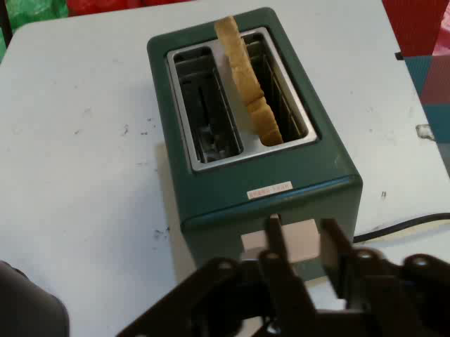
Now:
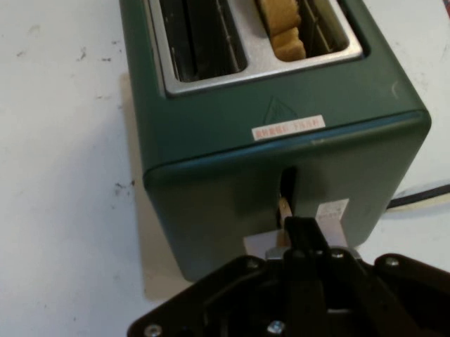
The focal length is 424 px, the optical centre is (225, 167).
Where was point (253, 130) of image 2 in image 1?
[247, 192]
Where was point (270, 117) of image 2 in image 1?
[258, 183]
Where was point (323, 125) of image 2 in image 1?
[291, 187]
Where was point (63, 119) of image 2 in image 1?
[113, 182]
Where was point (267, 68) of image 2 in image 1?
[256, 151]
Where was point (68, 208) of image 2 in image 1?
[120, 251]
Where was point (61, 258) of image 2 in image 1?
[117, 290]
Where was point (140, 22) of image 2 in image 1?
[174, 123]
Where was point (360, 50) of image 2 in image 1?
[315, 136]
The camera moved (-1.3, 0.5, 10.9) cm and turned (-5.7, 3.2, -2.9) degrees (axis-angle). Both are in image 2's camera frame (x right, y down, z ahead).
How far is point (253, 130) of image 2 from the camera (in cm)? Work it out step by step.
In image 1: (247, 192)
Lens distortion: small
With the camera's turn undone = (247, 192) rotated by (5.7, -3.2, 2.9) degrees = (223, 150)
Disparity in x = 223 − 253 = -30 px
Pixels from centre = 223 − 225 = -2 px
Depth = (focal length × move right − pixels from centre × move ahead) ÷ disparity = (424 × (-1.3) − (-2) × 10.9) ÷ (-30) = (-551.2 − (-21.8)) ÷ (-30) = -529.4 ÷ (-30) = 17.6 cm
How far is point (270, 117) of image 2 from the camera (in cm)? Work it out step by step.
In image 1: (258, 183)
Lens distortion: small
With the camera's turn undone = (258, 183) rotated by (5.7, -3.2, 2.9) degrees = (234, 142)
Disparity in x = 234 − 270 = -36 px
Pixels from centre = 234 − 225 = 9 px
Depth = (focal length × move right − pixels from centre × move ahead) ÷ disparity = (424 × (-1.3) − 9 × 10.9) ÷ (-36) = (-551.2 − 98.1) ÷ (-36) = -649.3 ÷ (-36) = 18.0 cm
